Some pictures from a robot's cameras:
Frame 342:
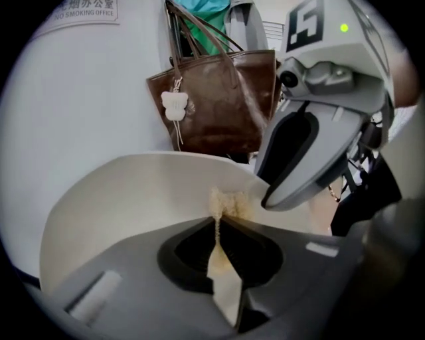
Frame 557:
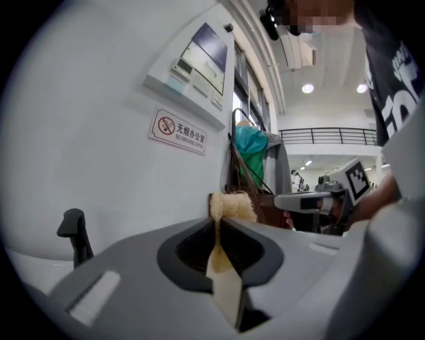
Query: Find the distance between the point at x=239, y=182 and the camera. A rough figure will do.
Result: 49 centimeters
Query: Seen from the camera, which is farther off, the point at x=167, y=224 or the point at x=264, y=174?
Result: The point at x=264, y=174
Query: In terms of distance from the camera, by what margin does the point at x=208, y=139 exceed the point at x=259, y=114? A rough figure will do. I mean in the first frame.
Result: 6 centimeters
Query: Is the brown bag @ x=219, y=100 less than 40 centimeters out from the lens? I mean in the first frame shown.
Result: Yep
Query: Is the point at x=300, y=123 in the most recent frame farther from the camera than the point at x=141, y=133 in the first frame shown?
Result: Yep
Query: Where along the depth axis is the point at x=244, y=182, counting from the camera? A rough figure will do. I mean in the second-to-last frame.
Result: 12 centimeters
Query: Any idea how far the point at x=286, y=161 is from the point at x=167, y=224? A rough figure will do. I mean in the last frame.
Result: 68 centimeters
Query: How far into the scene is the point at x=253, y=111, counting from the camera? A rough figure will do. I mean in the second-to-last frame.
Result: 22 centimeters
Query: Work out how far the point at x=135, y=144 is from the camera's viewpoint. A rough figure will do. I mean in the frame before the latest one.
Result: 22 centimeters
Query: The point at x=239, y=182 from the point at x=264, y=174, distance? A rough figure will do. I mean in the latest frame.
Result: 20 centimeters
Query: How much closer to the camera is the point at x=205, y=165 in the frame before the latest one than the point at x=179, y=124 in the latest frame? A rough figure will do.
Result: 25 centimeters
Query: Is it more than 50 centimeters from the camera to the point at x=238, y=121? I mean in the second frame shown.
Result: Yep
